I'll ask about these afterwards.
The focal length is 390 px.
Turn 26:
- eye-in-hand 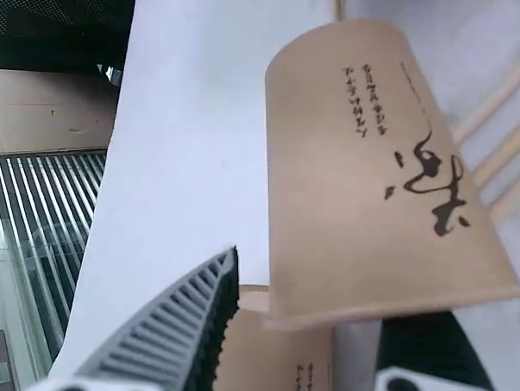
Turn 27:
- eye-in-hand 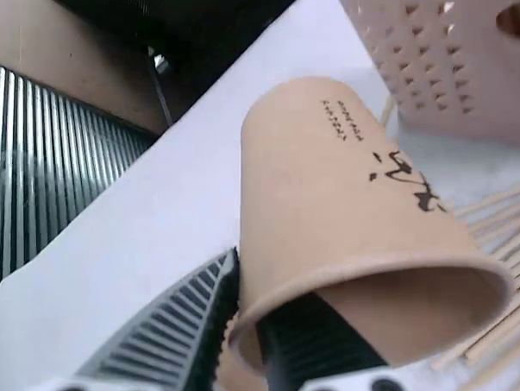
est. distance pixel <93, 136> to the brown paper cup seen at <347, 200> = 103.6cm.
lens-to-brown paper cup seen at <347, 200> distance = 10.0cm.
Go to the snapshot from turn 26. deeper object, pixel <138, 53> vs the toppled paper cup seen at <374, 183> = Pixel <138, 53>.
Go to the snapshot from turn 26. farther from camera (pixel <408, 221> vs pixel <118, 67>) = Pixel <118, 67>.
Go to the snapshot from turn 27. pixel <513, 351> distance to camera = 21.8cm.
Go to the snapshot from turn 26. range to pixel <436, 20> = 14.3cm.
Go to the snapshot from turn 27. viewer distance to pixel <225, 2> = 63.9cm.
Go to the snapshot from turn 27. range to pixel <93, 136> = 101.7cm.
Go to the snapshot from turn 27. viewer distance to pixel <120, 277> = 42.9cm.
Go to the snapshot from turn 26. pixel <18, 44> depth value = 53.2cm.
